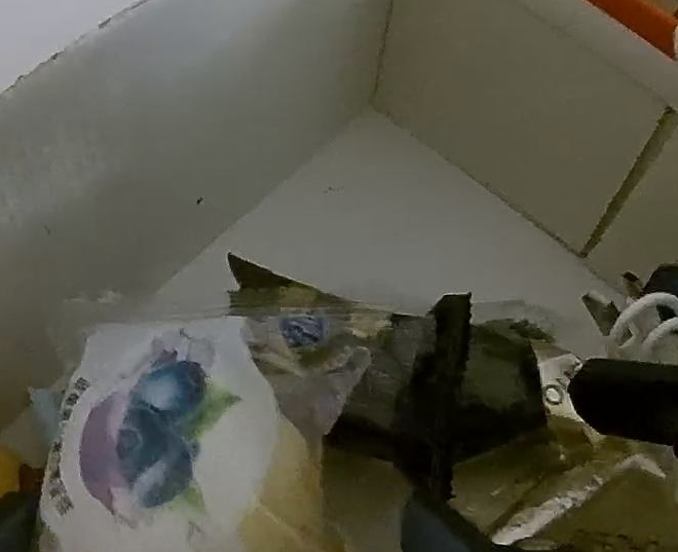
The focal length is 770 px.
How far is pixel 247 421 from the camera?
128 mm

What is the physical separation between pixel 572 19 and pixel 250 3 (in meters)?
0.091

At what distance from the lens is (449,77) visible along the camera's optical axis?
0.256 meters

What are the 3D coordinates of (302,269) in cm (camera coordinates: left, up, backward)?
(1.2, 0.2, -25.5)

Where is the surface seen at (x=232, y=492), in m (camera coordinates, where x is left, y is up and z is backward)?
(0.017, -0.035, -0.120)

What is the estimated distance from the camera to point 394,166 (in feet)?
0.924

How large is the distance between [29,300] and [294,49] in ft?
0.347

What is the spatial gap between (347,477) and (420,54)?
14.3cm

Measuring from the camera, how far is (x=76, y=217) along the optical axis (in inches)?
7.26

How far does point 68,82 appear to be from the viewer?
6.11 inches

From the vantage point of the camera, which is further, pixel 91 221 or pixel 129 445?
pixel 91 221

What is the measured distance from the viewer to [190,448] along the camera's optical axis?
0.408ft

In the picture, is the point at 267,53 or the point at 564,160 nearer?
the point at 267,53

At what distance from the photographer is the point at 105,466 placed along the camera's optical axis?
4.90 inches

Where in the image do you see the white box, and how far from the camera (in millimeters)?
(127,132), 182 millimeters

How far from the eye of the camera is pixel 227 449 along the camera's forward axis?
124mm

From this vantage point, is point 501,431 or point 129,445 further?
point 501,431

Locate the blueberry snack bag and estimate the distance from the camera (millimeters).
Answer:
(168, 461), 124 millimeters

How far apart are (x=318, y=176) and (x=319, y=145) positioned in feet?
0.040
